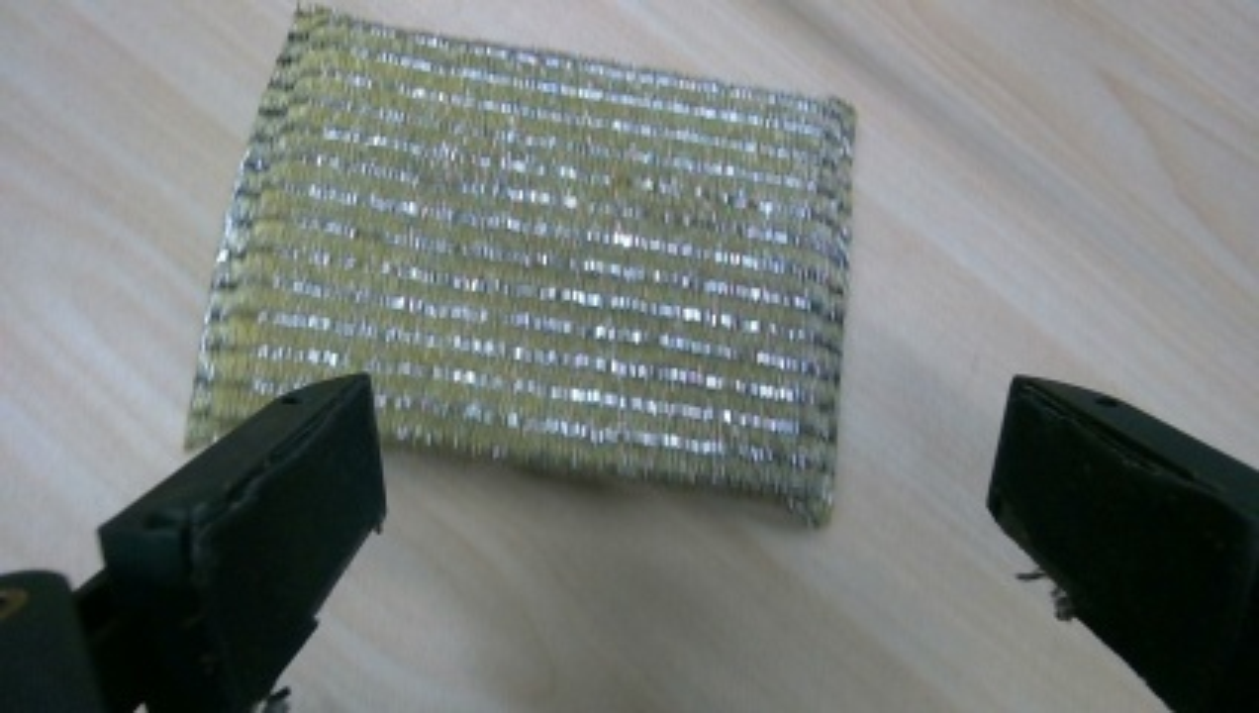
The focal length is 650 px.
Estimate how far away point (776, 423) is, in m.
0.136
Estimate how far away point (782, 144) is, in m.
0.152
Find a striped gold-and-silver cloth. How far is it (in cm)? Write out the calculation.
Position in the image: (538, 236)
Opposite edges: (225, 223), (844, 300)
Span in the image = sqrt((844 - 225)**2 + (300 - 223)**2) = 624 px
Physical span ~ 13.3 cm
Depth = focal length * physical span / span in the image = 650 * 13.3 / 624 = 13.9 cm
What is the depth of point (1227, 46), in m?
0.173
